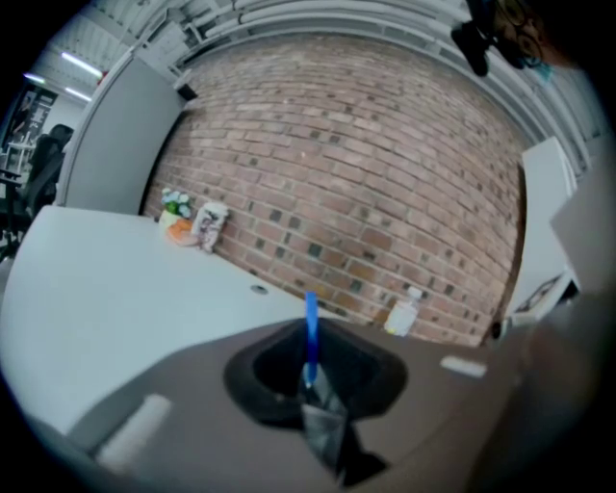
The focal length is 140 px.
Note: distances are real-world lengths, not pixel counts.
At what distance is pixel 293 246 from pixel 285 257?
46mm

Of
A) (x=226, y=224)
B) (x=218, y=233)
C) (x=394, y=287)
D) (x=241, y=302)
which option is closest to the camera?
(x=241, y=302)

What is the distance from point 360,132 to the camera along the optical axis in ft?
1.477

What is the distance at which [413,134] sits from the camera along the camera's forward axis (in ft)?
1.363

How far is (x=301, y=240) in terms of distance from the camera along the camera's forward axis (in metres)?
0.490

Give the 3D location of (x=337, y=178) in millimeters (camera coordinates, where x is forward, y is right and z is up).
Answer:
(468, 99, 234)

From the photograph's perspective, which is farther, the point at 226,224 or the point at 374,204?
the point at 226,224

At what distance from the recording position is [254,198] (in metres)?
0.519

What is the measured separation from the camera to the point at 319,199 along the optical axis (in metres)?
0.479

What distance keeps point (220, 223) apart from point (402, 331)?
0.693m

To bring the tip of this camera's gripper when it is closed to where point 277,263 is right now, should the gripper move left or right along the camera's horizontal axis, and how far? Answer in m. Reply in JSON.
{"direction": "left", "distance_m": 0.117}

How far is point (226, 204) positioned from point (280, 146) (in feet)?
1.045

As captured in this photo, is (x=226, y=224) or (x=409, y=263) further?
(x=226, y=224)

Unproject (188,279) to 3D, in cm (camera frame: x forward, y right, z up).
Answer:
(29.5, -29.8, -8.3)

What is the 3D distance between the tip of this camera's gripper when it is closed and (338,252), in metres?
0.374

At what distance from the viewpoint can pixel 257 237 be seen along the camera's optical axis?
1.693 ft

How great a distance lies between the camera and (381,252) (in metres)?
0.450

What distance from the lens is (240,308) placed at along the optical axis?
295 mm

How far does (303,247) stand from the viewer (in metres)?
0.489

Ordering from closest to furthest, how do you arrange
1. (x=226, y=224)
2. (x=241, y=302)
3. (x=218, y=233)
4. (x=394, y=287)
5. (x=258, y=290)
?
(x=241, y=302) → (x=258, y=290) → (x=394, y=287) → (x=218, y=233) → (x=226, y=224)

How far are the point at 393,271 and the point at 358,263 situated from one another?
12.4cm

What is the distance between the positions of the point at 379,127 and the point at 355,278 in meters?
0.583

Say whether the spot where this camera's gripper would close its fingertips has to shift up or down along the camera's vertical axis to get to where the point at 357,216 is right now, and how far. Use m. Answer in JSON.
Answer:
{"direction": "up", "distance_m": 0.154}

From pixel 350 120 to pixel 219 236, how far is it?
2.313 feet

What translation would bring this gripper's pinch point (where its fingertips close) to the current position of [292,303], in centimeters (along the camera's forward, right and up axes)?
(30.2, -5.7, -11.7)

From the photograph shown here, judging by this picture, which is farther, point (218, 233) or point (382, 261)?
point (218, 233)

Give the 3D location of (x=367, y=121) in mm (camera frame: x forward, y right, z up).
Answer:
(444, 230, 492)
